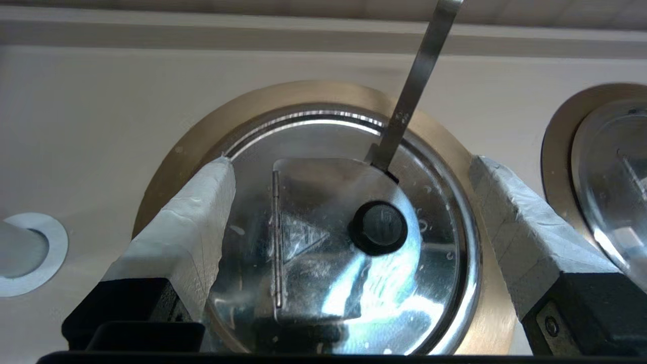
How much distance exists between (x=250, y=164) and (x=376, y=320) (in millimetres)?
157

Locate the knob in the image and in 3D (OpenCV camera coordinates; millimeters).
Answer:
[380, 228], at (43, 32, 251)

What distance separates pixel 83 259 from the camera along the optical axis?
0.234 m

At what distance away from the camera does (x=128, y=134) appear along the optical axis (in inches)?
10.98

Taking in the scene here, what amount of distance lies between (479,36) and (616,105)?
16.7 centimetres

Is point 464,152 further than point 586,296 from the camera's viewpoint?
Yes

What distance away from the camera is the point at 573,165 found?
0.316 m

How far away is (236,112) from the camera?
293mm

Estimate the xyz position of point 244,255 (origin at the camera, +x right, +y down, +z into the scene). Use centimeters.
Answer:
(-6.0, 5.1, 24.4)

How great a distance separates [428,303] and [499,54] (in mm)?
292

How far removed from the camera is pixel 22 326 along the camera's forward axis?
0.213m

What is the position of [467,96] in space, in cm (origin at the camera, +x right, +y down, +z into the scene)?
(15.1, -9.5, 34.5)

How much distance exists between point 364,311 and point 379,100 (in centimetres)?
19.3

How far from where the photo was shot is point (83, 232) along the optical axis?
0.793 ft

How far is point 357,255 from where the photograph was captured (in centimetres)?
25.5

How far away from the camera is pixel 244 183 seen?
0.878 feet

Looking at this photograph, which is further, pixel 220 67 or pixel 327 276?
pixel 220 67

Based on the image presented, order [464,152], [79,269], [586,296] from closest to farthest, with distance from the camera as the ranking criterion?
[586,296] < [79,269] < [464,152]

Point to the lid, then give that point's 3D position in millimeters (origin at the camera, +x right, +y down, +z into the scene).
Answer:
(354, 283), at (22, 73, 245)
